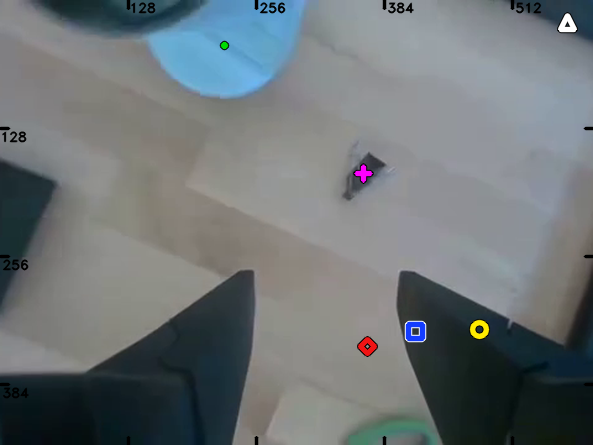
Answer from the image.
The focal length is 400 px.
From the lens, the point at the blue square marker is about 9 centimetres away.
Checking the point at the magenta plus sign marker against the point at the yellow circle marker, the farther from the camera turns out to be the point at the magenta plus sign marker.
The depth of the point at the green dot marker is 29 centimetres.
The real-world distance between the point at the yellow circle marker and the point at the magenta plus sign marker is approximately 24 centimetres.
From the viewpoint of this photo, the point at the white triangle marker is 32 centimetres away.
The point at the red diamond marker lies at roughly 29 centimetres from the camera.
